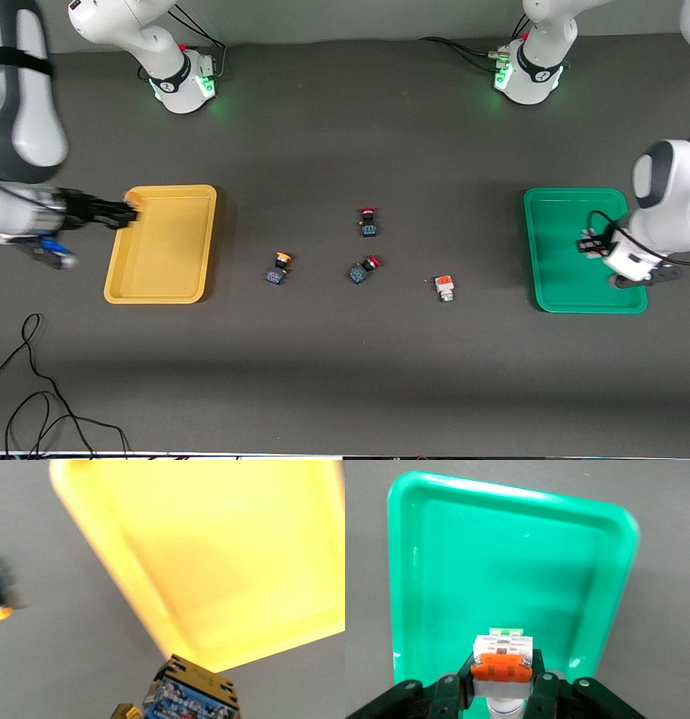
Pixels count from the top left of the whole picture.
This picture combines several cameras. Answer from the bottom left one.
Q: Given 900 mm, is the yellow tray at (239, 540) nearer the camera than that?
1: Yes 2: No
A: 1
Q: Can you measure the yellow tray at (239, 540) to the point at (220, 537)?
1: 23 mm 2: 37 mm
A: 1
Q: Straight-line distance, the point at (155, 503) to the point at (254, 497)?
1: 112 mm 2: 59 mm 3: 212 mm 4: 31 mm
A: 1
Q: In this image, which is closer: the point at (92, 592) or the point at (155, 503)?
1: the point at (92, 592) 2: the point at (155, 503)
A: 2
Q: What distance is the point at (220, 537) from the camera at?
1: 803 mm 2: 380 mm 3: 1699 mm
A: 2
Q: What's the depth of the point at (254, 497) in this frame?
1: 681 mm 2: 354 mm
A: 2
